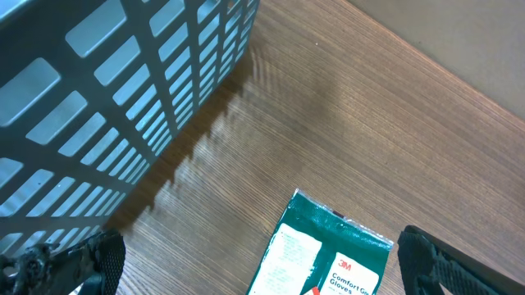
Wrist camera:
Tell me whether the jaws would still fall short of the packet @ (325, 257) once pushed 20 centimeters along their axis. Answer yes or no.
no

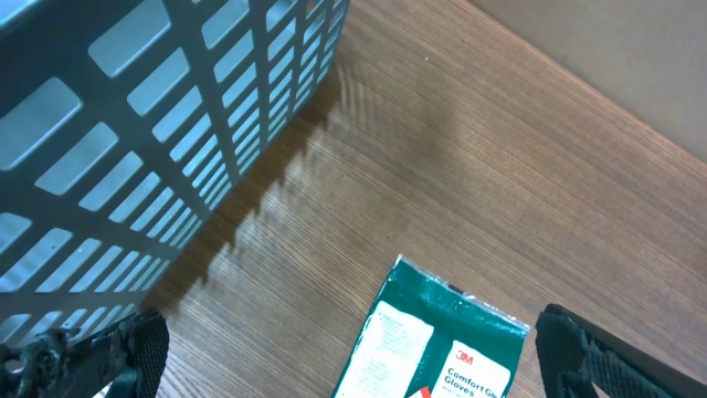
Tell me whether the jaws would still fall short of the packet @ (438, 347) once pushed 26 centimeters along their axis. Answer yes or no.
no

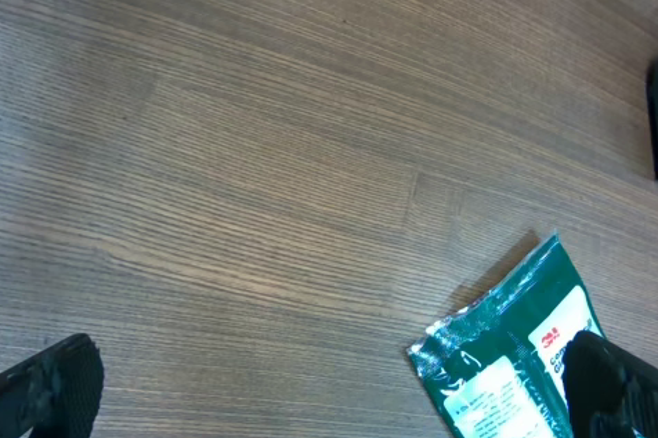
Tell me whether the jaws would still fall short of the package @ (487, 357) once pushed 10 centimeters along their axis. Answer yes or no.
yes

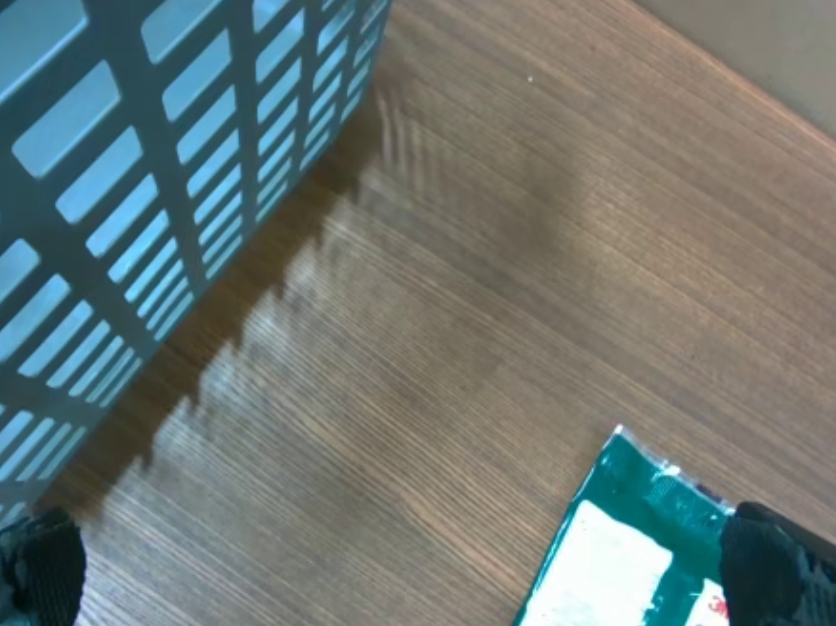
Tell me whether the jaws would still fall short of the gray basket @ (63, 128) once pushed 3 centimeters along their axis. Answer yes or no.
yes

